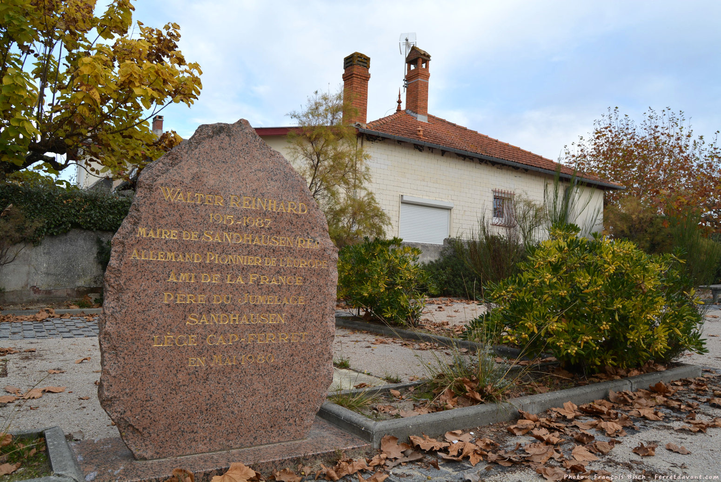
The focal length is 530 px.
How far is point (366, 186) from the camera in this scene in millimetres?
16875

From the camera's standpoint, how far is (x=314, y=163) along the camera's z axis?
14.6 m

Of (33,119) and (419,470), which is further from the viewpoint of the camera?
(33,119)

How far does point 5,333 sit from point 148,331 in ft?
20.0

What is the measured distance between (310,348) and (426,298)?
578cm

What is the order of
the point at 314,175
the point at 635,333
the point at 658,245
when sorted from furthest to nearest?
the point at 658,245, the point at 314,175, the point at 635,333

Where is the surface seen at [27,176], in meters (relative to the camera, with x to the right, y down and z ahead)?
(-7.15, -1.38, 11.28)

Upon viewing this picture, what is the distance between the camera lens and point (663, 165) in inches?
1099

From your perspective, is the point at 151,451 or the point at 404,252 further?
the point at 404,252

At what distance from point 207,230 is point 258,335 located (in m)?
0.77

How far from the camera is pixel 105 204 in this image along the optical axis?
11891 mm

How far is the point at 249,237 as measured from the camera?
3523mm

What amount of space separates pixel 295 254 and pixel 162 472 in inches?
61.3

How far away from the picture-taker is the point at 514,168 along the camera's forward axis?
21.1 m

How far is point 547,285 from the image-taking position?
5.06 metres

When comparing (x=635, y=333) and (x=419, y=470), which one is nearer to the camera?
(x=419, y=470)

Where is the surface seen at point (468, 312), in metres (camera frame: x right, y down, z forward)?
(2.37, 1.57, 11.57)

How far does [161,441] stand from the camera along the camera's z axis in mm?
3205

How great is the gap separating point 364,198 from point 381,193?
2253 millimetres

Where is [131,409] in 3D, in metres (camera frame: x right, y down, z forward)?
(-1.35, 1.00, 3.10)

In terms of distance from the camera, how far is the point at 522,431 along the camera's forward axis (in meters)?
4.00

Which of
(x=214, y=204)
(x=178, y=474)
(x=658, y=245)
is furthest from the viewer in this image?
(x=658, y=245)

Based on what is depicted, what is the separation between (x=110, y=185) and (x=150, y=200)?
2681cm
